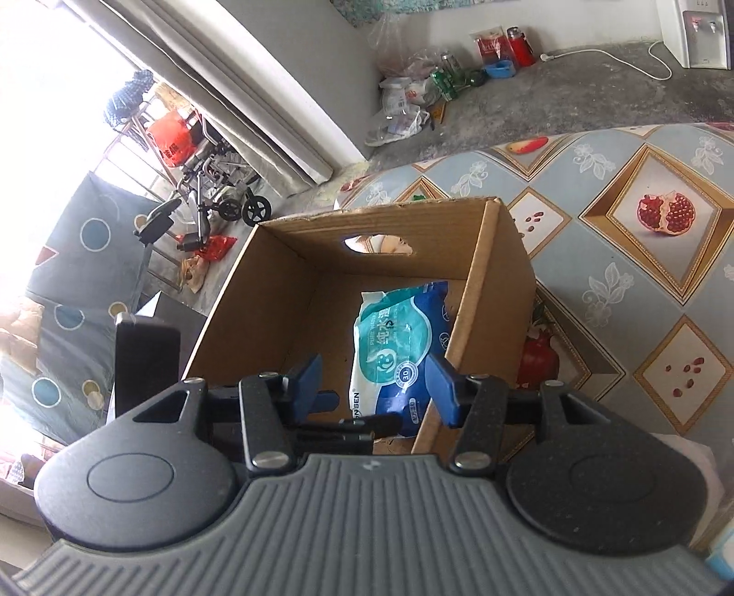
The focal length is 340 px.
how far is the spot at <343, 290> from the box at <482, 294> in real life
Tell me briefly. It comes to 25.0 centimetres.
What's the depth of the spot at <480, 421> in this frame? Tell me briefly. Somewhere near 7.1 centimetres.
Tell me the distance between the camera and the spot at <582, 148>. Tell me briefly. Looks like 32.9 centimetres.
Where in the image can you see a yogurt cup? No yogurt cup in view, so I can't say.
